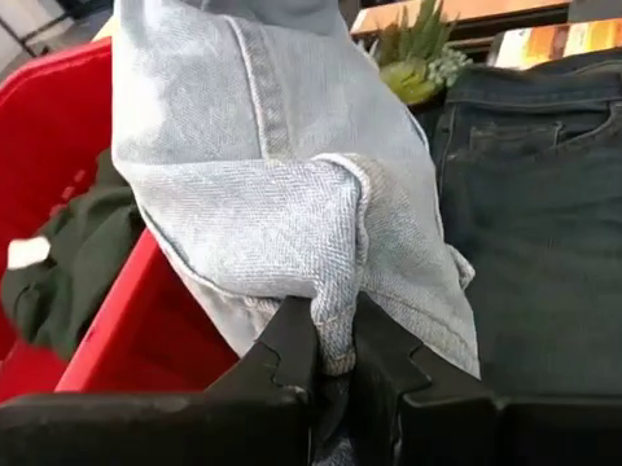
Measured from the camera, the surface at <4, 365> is forty-eight centimetres away.
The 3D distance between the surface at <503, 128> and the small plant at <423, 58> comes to thirteen centimetres.
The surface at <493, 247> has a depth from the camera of thirty-three centimetres.
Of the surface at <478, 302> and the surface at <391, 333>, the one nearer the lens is the surface at <391, 333>.
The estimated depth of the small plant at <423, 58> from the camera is forty-seven centimetres.
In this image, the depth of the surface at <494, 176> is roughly thirty-seven centimetres.
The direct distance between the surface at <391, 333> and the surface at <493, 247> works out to twenty-nine centimetres.
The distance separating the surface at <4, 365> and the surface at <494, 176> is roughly fifty-seven centimetres.
